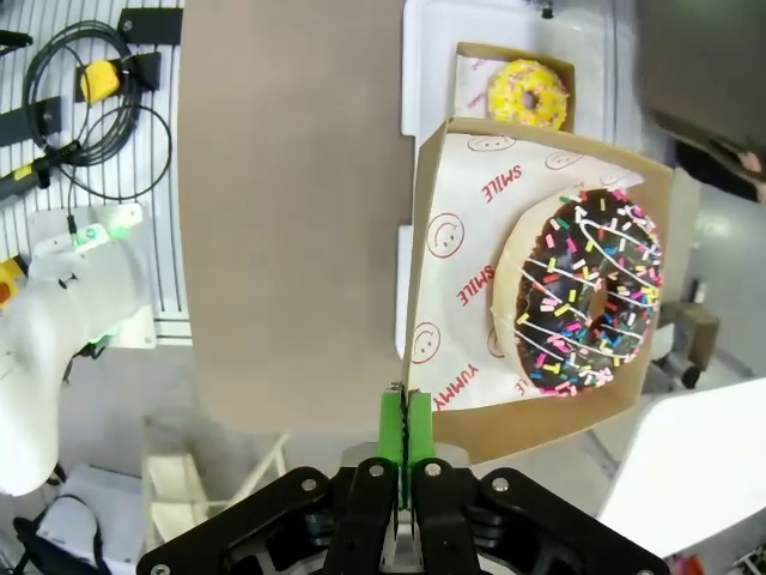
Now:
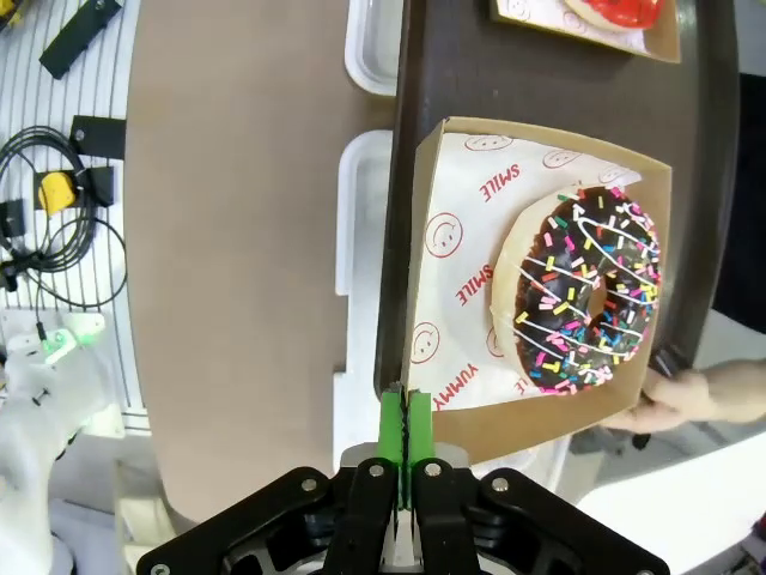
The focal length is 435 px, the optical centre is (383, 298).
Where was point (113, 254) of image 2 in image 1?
[155, 141]
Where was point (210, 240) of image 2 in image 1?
[268, 86]
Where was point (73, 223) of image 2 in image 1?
[115, 112]
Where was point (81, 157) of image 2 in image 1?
[129, 45]
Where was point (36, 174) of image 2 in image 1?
[78, 68]
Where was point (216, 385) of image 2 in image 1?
[266, 248]
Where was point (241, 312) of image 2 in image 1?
[298, 161]
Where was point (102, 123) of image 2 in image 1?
[151, 14]
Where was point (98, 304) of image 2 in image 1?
[136, 195]
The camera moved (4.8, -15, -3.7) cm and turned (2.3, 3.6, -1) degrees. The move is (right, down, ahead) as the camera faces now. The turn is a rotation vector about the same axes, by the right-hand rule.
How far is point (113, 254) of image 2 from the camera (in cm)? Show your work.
Same point in image 1: (155, 141)
Lens distortion: too large to triangulate
Estimated depth ≈ 57.7 cm
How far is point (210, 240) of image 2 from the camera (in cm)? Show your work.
Same point in image 1: (268, 86)
Lens distortion: too large to triangulate
Estimated depth ≈ 46.2 cm
